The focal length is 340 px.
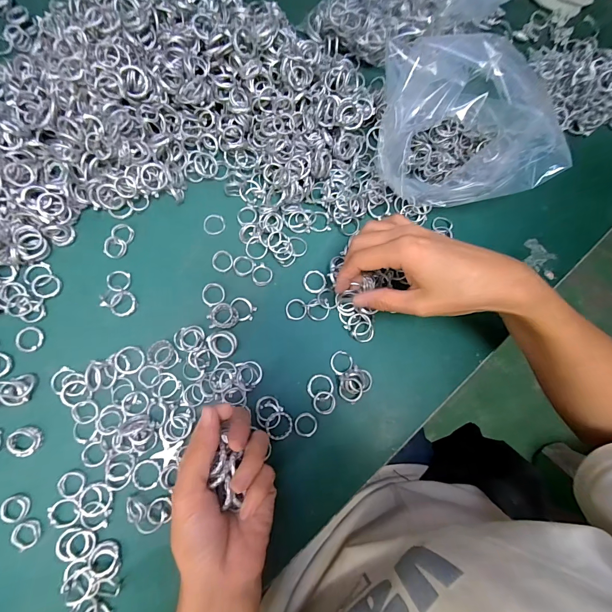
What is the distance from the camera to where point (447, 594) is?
192 millimetres

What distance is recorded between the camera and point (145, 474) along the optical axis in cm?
29.1

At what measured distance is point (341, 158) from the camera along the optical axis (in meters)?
0.35

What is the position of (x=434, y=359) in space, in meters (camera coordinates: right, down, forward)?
(0.123, 0.051, 0.328)

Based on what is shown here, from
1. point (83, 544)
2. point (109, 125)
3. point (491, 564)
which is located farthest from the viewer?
point (109, 125)

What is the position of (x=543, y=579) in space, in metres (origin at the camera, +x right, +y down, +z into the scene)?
(0.125, 0.144, 0.181)

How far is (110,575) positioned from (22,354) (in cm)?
19.6

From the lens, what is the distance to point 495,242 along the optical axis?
371 mm

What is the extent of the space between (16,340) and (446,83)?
0.45 meters

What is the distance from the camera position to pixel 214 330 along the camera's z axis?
314 millimetres

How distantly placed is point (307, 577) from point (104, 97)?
0.48 meters

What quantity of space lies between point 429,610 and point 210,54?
45.8 centimetres

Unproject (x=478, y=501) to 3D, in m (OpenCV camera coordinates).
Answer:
(0.191, 0.217, 0.382)

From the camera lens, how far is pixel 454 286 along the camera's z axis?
0.23m

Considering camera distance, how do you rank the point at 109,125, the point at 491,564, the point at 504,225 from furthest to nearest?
the point at 504,225, the point at 109,125, the point at 491,564

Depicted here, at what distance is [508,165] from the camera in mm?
322

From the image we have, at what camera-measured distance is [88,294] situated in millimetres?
314

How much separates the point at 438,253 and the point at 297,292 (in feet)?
0.45

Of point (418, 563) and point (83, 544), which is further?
point (83, 544)

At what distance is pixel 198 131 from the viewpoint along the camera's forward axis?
33.9 cm

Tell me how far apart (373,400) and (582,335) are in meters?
0.17

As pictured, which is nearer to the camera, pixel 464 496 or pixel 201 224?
pixel 201 224

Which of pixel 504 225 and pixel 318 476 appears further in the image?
pixel 504 225
